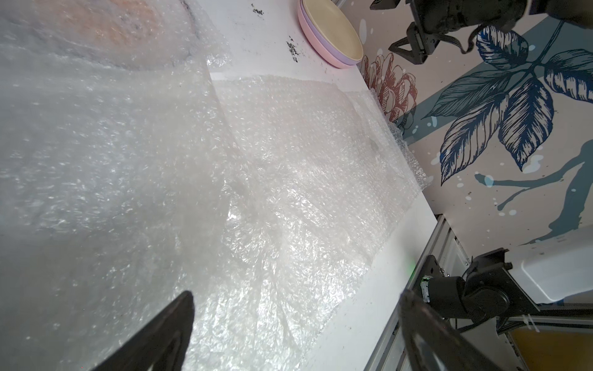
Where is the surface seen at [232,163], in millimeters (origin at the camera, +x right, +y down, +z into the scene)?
(-75, -20, 246)

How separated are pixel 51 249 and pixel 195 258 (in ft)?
0.301

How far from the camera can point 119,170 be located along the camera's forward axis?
0.178 meters

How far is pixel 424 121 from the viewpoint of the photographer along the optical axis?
59.8cm

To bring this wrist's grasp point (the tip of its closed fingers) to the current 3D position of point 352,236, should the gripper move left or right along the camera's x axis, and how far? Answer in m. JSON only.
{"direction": "right", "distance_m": 0.091}

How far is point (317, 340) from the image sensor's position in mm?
235

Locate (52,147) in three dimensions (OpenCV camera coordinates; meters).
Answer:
(-0.185, -0.024, 0.158)

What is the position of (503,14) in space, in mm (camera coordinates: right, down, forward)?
(261, -195, 259)

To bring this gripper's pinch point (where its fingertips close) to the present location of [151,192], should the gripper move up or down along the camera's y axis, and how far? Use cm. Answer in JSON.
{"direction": "up", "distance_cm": 4.1}

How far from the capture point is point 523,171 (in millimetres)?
479

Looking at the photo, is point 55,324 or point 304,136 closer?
point 55,324

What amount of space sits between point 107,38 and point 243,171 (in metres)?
0.184

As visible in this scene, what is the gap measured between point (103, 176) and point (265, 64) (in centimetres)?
28.6

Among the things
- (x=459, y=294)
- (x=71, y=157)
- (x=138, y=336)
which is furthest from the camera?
(x=459, y=294)

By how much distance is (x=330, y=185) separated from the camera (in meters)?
0.343

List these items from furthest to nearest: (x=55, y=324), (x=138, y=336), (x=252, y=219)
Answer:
1. (x=252, y=219)
2. (x=55, y=324)
3. (x=138, y=336)

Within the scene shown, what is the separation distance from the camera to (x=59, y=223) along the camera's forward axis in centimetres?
14.6

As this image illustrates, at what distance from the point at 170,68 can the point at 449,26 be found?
38.9 centimetres

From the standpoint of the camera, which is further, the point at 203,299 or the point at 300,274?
the point at 300,274

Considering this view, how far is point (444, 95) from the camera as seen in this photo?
1.800 feet

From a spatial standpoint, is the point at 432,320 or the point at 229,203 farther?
the point at 229,203

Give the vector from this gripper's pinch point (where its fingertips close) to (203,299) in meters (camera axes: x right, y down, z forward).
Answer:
(-0.081, 0.046, 0.086)

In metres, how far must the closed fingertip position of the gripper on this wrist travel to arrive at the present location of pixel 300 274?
0.163

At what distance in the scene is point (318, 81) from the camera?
449 mm

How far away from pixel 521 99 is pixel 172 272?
2.297ft

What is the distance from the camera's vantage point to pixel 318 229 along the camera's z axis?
29.1cm

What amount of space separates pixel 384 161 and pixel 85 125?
0.513m
